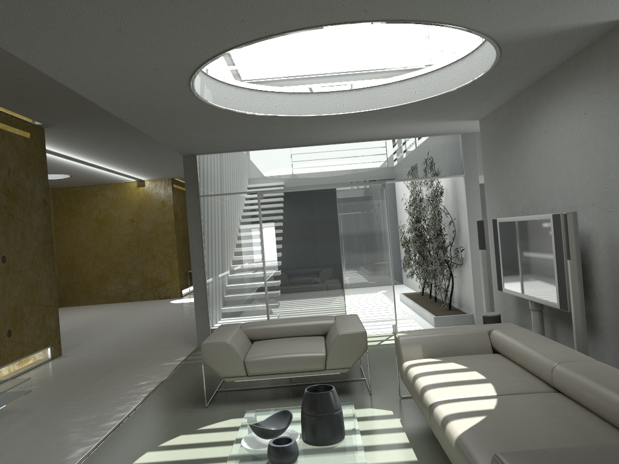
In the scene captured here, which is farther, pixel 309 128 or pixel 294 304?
pixel 294 304

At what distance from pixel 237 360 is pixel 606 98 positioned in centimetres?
357

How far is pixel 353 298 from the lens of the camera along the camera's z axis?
7.44m

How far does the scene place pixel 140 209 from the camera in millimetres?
14674

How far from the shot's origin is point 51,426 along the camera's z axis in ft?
15.0

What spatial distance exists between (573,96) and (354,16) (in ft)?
7.21

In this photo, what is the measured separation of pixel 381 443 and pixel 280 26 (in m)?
2.78

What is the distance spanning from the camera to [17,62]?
507 cm

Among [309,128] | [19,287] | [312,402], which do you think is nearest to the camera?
[312,402]

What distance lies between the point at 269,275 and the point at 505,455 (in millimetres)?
5589

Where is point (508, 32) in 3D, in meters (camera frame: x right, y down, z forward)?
(1.33, -1.34, 3.59)

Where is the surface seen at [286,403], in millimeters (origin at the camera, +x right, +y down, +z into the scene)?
(-204, 1501, 4696)

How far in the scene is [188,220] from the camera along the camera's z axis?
7.50 m

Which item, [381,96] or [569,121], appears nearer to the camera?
[569,121]

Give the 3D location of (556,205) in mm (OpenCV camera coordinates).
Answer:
(2180, -232, 4732)

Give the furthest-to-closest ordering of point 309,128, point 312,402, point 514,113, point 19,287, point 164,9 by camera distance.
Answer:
point 19,287 > point 309,128 > point 514,113 > point 312,402 > point 164,9

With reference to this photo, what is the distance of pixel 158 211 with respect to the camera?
1467 centimetres

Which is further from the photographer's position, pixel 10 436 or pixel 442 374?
pixel 10 436

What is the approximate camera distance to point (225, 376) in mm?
4735

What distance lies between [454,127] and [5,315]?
239 inches

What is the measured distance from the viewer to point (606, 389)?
2652 millimetres

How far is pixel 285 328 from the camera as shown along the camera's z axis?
5.46 m

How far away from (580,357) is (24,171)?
6.86m
